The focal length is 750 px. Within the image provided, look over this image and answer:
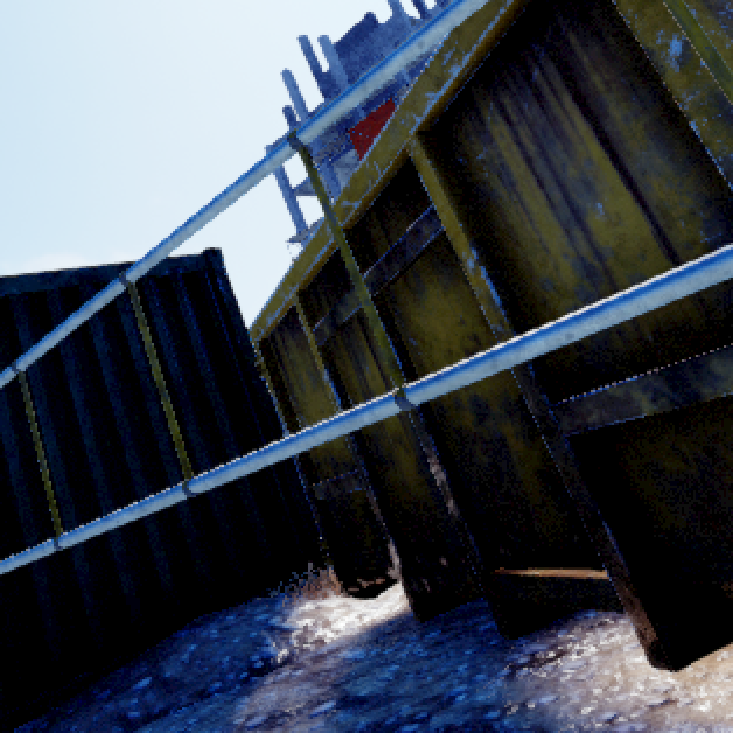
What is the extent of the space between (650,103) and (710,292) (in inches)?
16.4

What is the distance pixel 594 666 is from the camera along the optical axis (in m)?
2.45

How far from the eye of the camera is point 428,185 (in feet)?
7.85

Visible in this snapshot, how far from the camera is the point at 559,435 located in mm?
2265

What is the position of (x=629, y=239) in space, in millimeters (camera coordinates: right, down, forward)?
(594, -316, 1848)

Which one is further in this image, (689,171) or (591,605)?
(591,605)

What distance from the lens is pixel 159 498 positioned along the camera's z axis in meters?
1.72

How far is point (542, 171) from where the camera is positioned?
2007 mm

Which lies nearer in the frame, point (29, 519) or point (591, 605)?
point (591, 605)

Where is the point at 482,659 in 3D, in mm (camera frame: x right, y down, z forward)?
(341, 923, 2823)

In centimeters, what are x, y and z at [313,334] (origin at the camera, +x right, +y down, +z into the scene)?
(-28, -18, 378)

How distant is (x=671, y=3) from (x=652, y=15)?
586 mm

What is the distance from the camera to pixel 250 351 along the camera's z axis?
579cm

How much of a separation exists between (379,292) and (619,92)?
1467 mm

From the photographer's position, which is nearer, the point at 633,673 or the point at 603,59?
the point at 603,59

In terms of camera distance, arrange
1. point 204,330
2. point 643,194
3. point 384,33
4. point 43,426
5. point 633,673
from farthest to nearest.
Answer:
point 384,33 > point 204,330 > point 43,426 > point 633,673 > point 643,194

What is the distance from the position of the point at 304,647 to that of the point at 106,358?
7.53 feet

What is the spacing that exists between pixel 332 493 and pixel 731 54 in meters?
3.24

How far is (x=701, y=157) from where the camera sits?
1.60m

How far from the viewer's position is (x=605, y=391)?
204 cm

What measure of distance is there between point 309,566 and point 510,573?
2582mm

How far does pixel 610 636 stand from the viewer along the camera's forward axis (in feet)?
8.75

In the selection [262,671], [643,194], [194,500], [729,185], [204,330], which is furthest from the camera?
[204,330]
